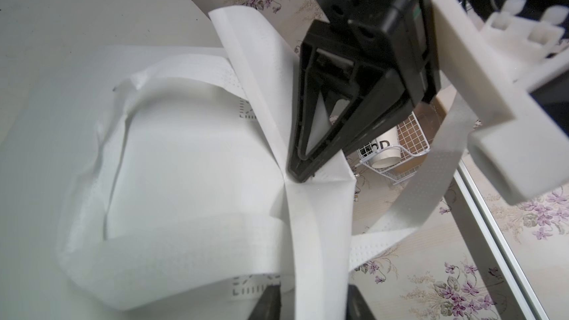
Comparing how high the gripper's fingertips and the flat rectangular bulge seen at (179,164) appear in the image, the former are lower.
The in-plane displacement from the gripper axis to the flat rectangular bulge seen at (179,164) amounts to 7.6 centimeters left and 3.2 centimeters up.
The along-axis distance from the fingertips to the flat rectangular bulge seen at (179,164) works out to 5.5 centimeters.
